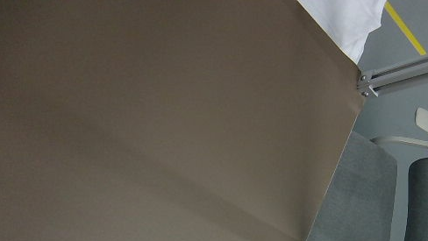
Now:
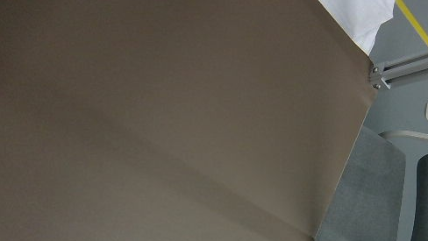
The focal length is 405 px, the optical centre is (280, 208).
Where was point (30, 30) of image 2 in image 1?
[20, 41]
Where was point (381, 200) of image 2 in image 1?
[373, 205]
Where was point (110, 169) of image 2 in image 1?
[100, 177]
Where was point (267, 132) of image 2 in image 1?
[256, 140]
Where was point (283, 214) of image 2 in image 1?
[273, 220]
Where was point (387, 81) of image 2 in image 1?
[375, 88]
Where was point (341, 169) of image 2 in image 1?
[330, 175]
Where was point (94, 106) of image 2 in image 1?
[84, 115]
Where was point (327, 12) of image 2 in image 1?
[315, 22]
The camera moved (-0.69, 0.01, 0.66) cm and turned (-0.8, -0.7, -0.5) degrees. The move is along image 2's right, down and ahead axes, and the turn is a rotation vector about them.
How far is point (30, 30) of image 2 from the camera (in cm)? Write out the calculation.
Match in image 1: (20, 41)
Lens distortion: small
Corrected for the turn = (20, 41) rotated by (0.8, 0.7, 0.5) degrees = (27, 33)
Parallax in x = 27 - 30 = -3 px, too small to triangulate
Depth ≈ 35.2 cm
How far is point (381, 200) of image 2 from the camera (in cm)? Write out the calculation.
Match in image 1: (373, 205)
Lens distortion: small
Corrected for the turn = (373, 205) rotated by (0.8, 0.7, 0.5) degrees = (378, 200)
Parallax in x = 378 - 381 = -3 px, too small to triangulate
Depth ≈ 128.5 cm
